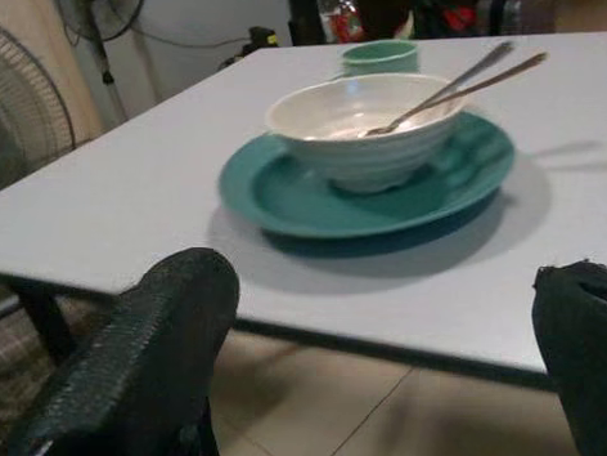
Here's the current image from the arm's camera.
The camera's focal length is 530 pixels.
1. Does pixel (317, 316) sit beyond the 16 inches mark from the camera?
no
2. how far is it pixel (317, 316) to pixel (544, 298)
(Unit: inches)
roughly 8.6 inches
3. Camera-to-pixel (143, 244) range? (Unit: inches)
roughly 16.1 inches
4. Can you tell how far pixel (377, 330) is from the camera? (Unit: inches)
roughly 11.2 inches
5. Between pixel (544, 298) and pixel (533, 182), which is further from where the shot was taken?
pixel (533, 182)
6. Which one is closer to the lens, pixel (255, 455) or pixel (30, 275), in this image?
pixel (30, 275)
7. How far does pixel (143, 244) sit from pixel (255, 455)? (Unit: inches)
roughly 27.0 inches
8. Measure how far pixel (377, 330) and pixel (30, 275) are from each other. (Unit: inches)
roughly 10.9 inches
